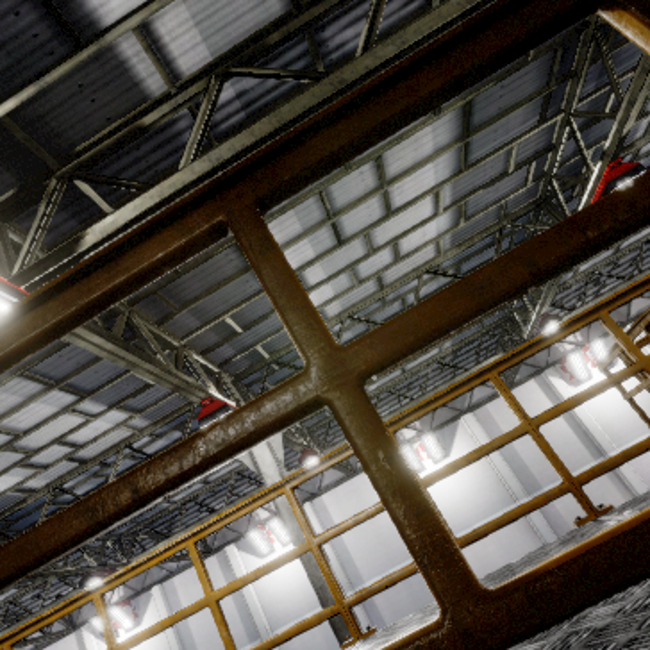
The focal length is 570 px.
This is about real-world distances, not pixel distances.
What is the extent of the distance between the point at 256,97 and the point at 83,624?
28.3 metres

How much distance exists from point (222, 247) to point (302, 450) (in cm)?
975

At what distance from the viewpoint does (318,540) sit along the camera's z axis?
4.89 meters

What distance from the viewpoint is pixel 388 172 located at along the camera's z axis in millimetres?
8785

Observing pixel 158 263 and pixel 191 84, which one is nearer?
pixel 158 263

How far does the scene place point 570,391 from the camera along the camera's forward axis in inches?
1011

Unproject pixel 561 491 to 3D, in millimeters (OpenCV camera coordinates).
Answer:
(1745, 1246, 4702)

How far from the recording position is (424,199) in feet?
32.6

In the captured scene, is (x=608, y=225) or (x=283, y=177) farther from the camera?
(x=283, y=177)

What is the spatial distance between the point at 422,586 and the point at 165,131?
76.3ft

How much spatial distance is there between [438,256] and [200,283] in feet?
19.0

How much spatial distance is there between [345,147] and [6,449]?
1081 centimetres

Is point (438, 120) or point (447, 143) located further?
point (447, 143)

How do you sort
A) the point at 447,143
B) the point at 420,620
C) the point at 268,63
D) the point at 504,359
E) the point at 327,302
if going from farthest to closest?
the point at 327,302 → the point at 447,143 → the point at 268,63 → the point at 504,359 → the point at 420,620

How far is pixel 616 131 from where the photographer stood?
900 centimetres

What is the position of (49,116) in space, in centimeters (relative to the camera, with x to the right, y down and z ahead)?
(-259, -195, 495)

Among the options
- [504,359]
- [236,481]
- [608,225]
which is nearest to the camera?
[608,225]

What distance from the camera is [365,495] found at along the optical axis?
26.0 m

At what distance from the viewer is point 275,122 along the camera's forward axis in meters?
5.05

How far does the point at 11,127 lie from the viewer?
4760mm

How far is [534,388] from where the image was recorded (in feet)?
85.9

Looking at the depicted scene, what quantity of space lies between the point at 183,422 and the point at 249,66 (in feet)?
32.3

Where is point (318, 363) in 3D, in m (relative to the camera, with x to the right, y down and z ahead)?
(-0.02, 0.08, 1.20)
